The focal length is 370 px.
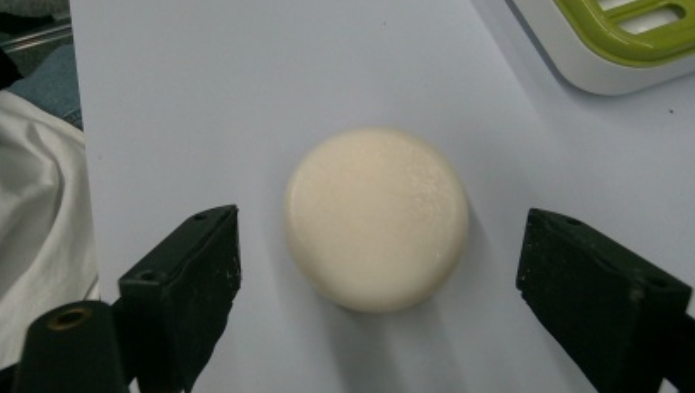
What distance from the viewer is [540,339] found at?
0.461ft

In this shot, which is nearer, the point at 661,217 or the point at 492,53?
the point at 661,217

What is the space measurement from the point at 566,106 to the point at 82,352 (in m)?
0.20

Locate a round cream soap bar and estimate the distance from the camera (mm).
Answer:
(376, 217), 121 mm

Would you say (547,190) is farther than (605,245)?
Yes

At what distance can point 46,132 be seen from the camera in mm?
280

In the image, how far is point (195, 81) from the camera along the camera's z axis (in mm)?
189

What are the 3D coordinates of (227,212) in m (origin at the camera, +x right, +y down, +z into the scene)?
(-0.029, 0.004, 0.090)

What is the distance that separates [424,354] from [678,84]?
6.68 inches

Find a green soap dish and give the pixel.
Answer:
(630, 33)

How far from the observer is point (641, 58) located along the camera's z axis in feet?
0.46

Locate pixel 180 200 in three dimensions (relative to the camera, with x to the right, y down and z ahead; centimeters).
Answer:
(-7.6, 0.2, 16.8)

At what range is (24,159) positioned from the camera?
0.27m

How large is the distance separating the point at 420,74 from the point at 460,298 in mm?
107

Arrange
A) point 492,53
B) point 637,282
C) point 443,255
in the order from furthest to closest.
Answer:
point 492,53 → point 443,255 → point 637,282

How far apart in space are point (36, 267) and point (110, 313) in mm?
231

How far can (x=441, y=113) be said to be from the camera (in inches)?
6.88

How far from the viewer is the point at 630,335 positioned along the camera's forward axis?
2.47 inches

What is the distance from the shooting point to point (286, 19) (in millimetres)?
199
